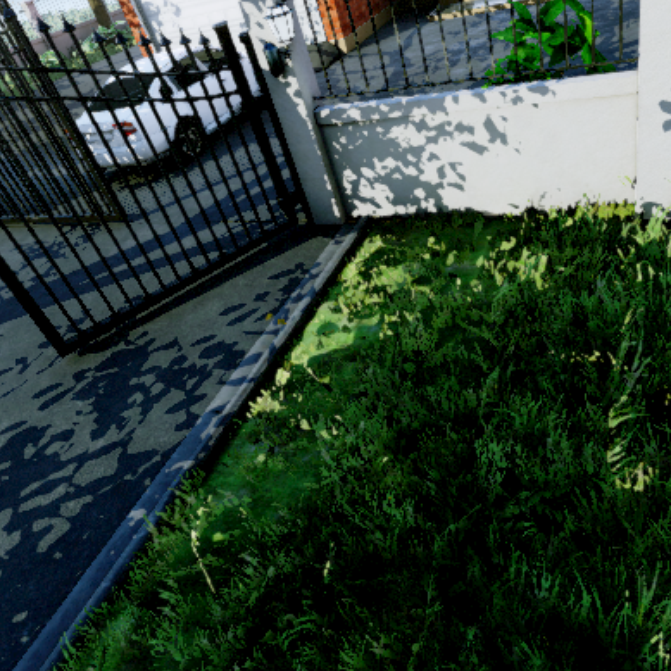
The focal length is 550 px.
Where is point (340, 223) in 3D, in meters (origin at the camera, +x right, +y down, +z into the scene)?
(0.07, -1.26, 6.03)

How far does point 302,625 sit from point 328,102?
8.87 m

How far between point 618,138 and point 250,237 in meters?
3.70

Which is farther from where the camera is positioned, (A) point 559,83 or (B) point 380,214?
(B) point 380,214

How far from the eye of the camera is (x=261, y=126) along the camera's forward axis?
5.44 meters

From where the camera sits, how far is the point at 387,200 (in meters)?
5.71

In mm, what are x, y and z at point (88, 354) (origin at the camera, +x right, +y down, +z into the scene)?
(-2256, 141, 5433)

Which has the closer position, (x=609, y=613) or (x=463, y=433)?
(x=609, y=613)

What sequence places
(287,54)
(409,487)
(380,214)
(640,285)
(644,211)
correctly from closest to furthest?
(409,487)
(640,285)
(644,211)
(287,54)
(380,214)

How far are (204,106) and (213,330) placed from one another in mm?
5573

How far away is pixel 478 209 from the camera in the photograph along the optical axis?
17.5ft

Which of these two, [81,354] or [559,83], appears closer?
[559,83]

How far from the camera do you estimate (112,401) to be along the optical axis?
4.79 meters

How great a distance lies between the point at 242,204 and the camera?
23.5ft

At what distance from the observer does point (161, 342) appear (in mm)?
5246

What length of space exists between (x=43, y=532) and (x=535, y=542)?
3098 millimetres

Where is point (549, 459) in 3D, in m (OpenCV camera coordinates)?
(1.20, 0.68, 3.05)

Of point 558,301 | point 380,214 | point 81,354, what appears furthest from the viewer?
point 380,214

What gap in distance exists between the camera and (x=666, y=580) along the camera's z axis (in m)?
2.45

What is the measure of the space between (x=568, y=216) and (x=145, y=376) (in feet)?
13.2

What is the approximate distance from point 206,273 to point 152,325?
732mm

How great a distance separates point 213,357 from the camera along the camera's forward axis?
16.0ft

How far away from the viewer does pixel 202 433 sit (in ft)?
13.9
